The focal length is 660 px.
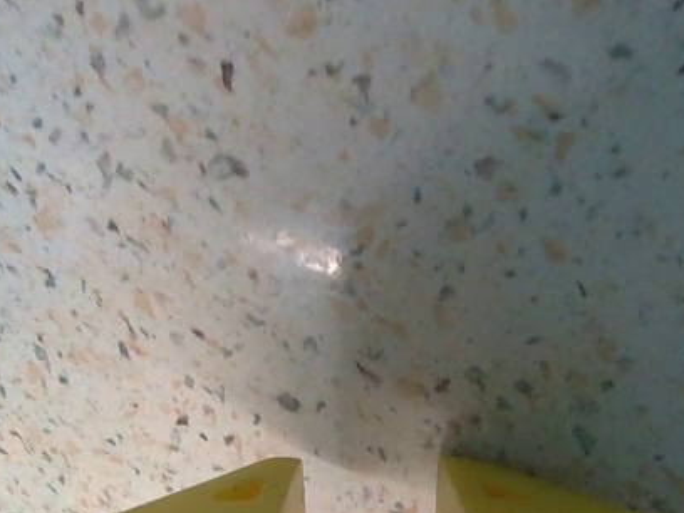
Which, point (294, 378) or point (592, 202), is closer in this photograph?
point (592, 202)

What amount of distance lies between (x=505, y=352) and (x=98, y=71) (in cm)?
6.5

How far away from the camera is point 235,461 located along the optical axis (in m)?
0.110

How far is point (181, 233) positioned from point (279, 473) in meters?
0.036

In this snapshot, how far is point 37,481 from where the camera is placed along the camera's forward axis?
140 mm

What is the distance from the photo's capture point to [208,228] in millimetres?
91

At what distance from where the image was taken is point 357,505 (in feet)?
0.335

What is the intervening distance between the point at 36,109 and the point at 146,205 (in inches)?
0.86

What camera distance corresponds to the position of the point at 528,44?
64mm

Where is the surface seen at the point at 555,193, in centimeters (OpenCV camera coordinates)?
(2.3, -0.7, 7.0)

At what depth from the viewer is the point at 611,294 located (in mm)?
72

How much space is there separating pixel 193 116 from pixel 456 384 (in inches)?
1.91

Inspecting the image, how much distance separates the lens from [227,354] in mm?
100

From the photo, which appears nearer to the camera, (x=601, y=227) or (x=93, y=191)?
(x=601, y=227)

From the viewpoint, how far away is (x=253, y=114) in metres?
0.081

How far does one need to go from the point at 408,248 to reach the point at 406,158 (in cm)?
1.1

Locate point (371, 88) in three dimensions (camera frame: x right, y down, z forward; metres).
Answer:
(0.003, -0.019, 0.073)

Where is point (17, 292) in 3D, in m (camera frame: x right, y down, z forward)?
(-0.057, 0.006, 0.116)

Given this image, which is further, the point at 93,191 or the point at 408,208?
the point at 93,191

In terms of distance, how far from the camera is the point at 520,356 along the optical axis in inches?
3.13

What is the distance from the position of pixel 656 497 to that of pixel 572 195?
0.040 metres
